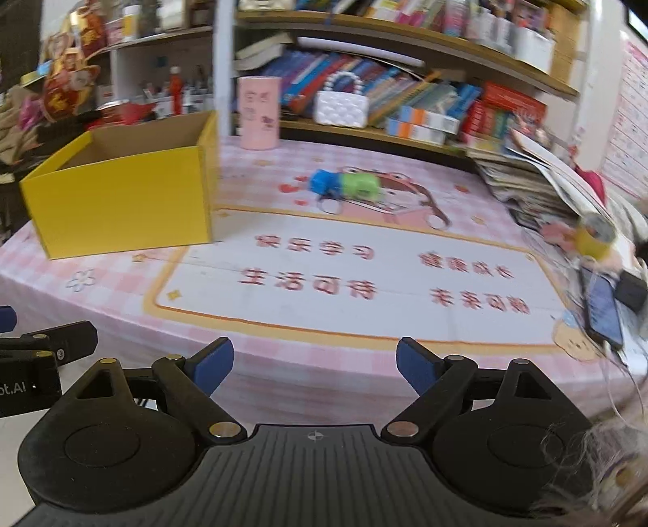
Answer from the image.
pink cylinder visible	Yes.
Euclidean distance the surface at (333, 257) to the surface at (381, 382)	154 millimeters.
